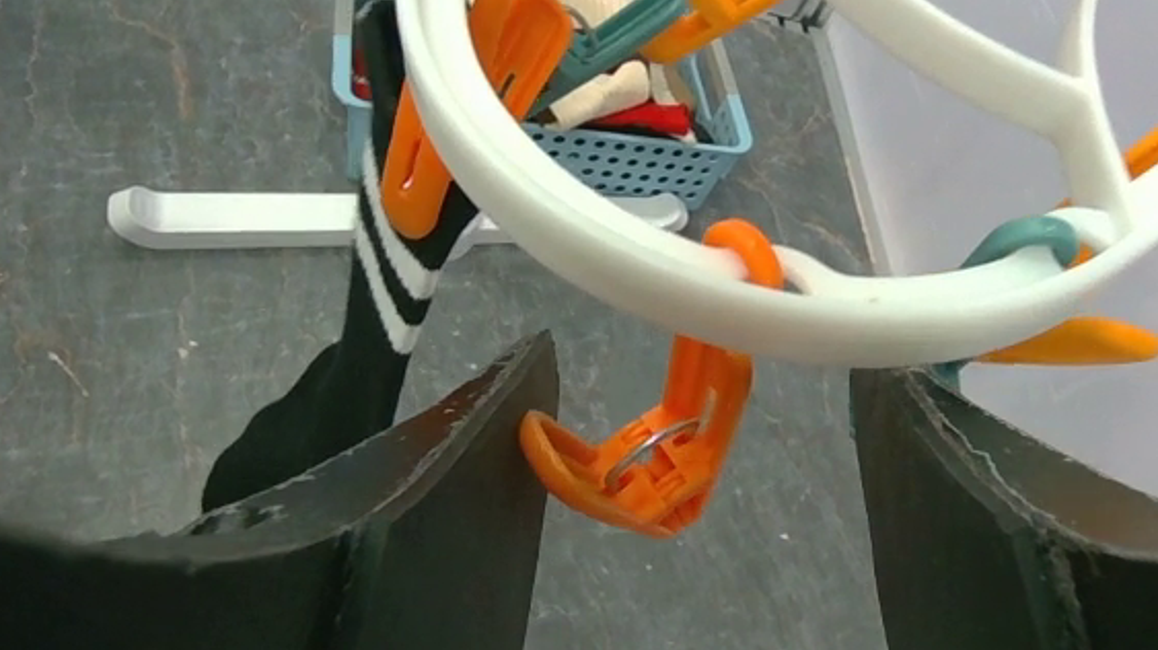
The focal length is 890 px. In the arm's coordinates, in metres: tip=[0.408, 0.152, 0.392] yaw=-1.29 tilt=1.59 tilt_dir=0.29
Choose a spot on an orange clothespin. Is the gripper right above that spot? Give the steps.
Orange clothespin: at (636, 482)
Where the gripper would land: below the picture
Offset right in the picture ≈ -0.009 m
Offset up in the picture ≈ -0.024 m, ignoring height (the point only appears above the landing spot because of the viewpoint)
Picture right, in the arm's axes = (cos(yaw), sin(yaw)) = (cos(-1.29), sin(-1.29)) = (0.277, -0.961)
Picture up, in the arm's axes = (-sin(yaw), cos(yaw)) = (0.961, 0.277)
Move = offset right × picture right + offset up × picture up = -0.009 × (0.277, -0.961) + (-0.024) × (0.961, 0.277) = (-0.026, 0.002) m
Target = tip + move = (0.408, 0.152) + (-0.026, 0.002) = (0.382, 0.154) m
Length of the move = √((-0.026)² + 0.002²) = 0.026 m
Lined up (within 0.02 m)? 0.026 ≥ 0.02, so no
